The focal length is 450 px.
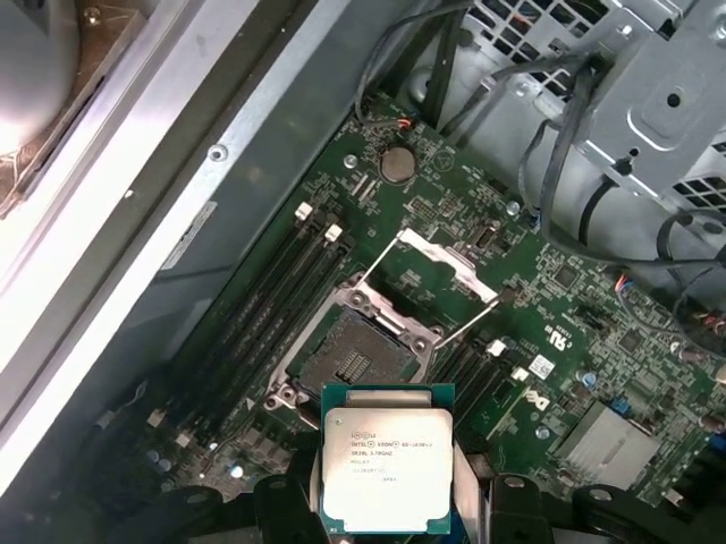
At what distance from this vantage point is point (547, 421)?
28.1 cm

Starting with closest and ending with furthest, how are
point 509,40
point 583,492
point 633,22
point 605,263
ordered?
point 583,492 < point 633,22 < point 509,40 < point 605,263

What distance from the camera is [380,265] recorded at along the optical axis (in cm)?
27.1

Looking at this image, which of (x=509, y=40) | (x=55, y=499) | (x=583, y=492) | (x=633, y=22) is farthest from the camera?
(x=509, y=40)

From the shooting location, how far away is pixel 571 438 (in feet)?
0.911

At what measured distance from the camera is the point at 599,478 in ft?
0.902

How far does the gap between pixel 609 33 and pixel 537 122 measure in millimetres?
80

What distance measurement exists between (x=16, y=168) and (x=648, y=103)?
1.157ft

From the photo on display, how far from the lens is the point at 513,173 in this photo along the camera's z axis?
0.927ft

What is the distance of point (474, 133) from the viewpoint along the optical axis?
281 mm

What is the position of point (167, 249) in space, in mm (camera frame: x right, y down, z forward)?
(-53, -7, 121)

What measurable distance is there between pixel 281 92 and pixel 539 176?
0.210 metres

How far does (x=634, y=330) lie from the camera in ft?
0.910

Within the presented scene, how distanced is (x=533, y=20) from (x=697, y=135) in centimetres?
9.8

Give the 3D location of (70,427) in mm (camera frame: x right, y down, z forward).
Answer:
(-128, 66, 194)

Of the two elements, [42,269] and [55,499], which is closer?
[55,499]

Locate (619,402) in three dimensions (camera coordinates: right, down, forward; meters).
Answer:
(0.160, 0.078, 0.277)

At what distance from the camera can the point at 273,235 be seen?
269mm

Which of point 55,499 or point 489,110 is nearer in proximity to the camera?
point 55,499

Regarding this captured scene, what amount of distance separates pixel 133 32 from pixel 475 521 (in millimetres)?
322

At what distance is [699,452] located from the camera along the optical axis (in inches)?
11.18

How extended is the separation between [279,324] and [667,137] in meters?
0.216

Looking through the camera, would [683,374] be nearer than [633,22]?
No
